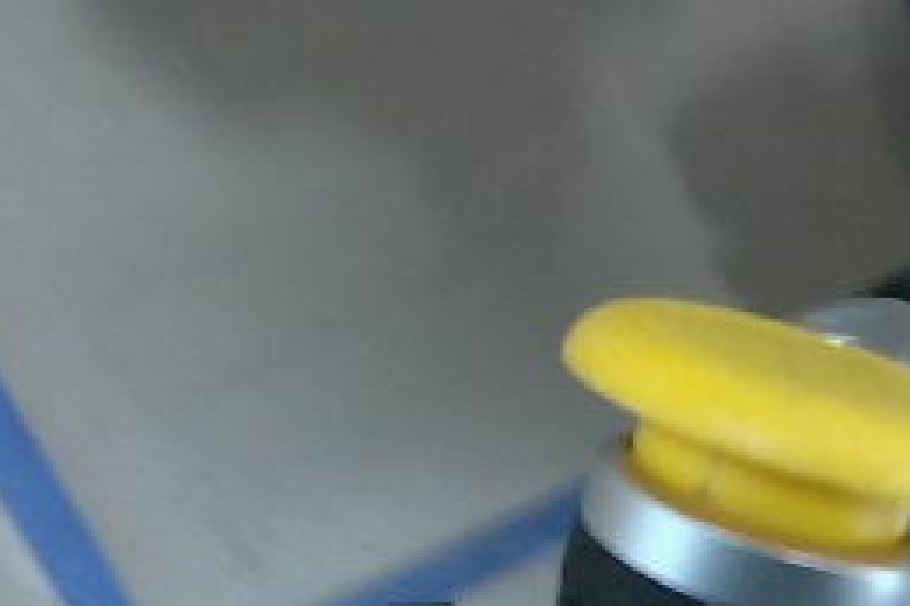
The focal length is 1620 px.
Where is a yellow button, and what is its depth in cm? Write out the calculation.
Location: (796, 439)
Opposite edges: (753, 538), (823, 336)
Apparent size = sqrt((823 - 753)^2 + (538 - 336)^2) = 214 px
Physical size: about 1.8 cm
Depth = focal length * physical size / apparent size = 1620 * 1.8 / 214 = 13.6 cm
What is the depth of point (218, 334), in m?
0.27
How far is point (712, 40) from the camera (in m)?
0.27
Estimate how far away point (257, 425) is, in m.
0.27
